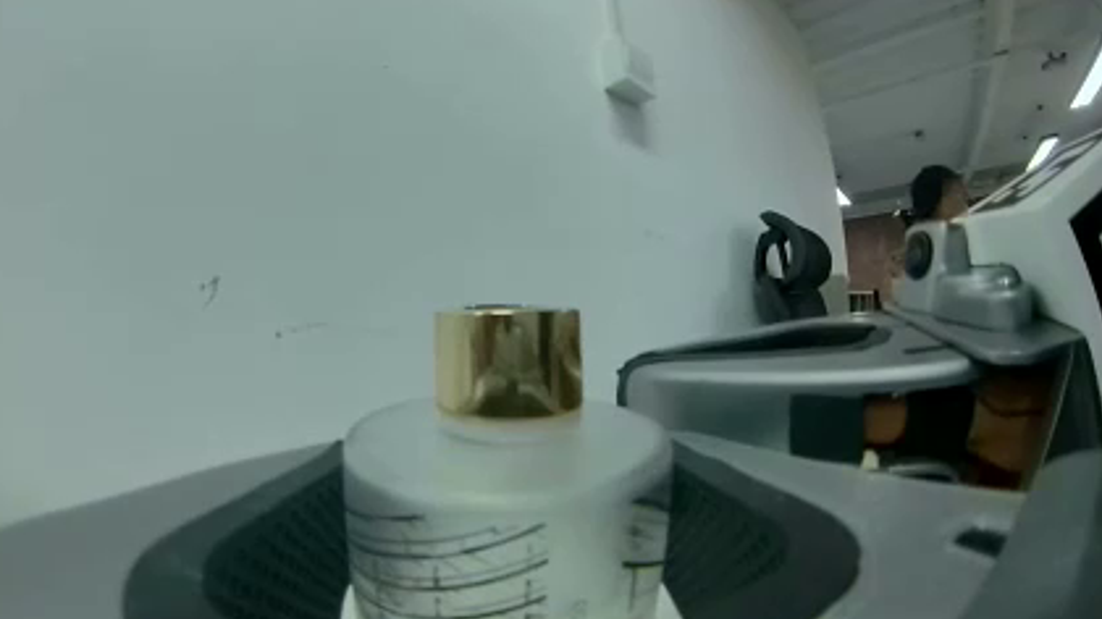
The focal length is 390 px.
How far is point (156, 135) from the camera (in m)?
0.25
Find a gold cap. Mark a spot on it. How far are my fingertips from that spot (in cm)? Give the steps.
Where the fingertips would meet: pixel (534, 436), depth ≈ 11.0 cm
Gold cap: pixel (502, 360), depth ≈ 7.2 cm
Ahead = object depth − fingertip depth = 7.2 − 11.0 = -3.8 cm
Right of the fingertips ≈ -0.9 cm
Down from the fingertips ≈ -3.4 cm
Straight-line distance = √(ahead² + right² + down²) = √((-3.8)² + (-0.9)² + (-3.4)²) = 5.2 cm
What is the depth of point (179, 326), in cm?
25.1
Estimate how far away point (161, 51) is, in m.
0.25
